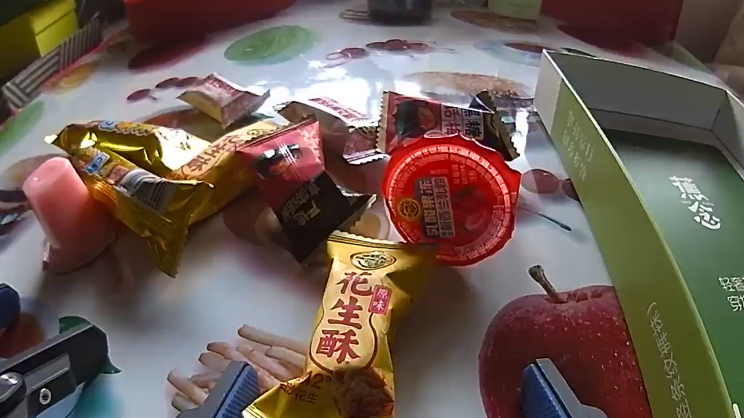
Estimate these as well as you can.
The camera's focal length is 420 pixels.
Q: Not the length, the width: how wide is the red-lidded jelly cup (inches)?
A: 1.9 inches
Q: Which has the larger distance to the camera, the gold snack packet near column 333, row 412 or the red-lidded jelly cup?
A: the red-lidded jelly cup
